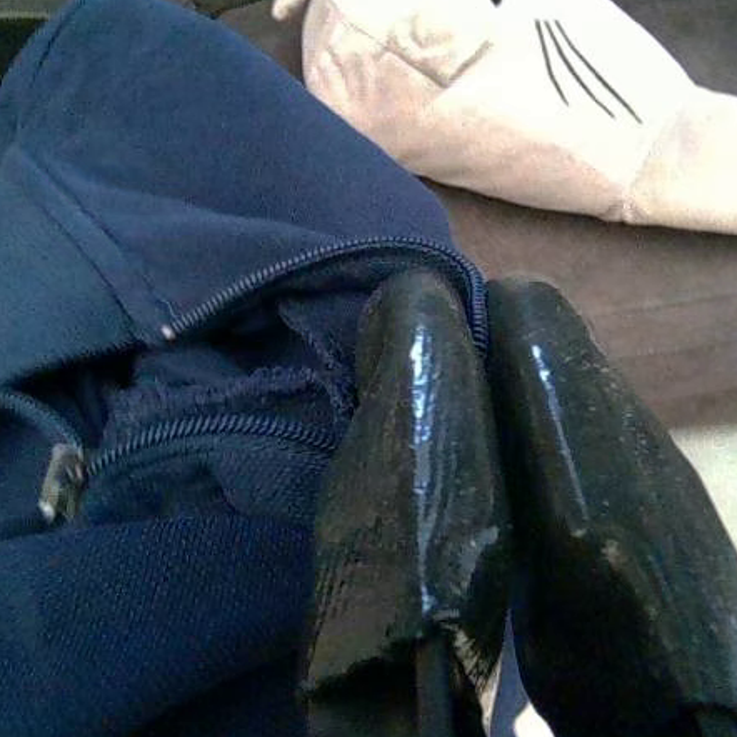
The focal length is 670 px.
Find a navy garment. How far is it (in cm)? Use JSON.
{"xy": [155, 237], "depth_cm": 12.5}
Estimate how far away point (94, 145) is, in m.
0.147
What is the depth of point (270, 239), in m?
0.116
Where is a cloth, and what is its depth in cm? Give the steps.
Position in the image: (499, 75)
Endpoints: (515, 200), (622, 14)
Span in the image = sqrt((622 - 515)**2 + (200 - 14)**2) = 215 px
Actual span ~ 14.2 cm
Distance from the camera = focal length * actual span / span in the image = 670 * 14.2 / 215 = 44.3 cm
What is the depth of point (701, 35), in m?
0.569
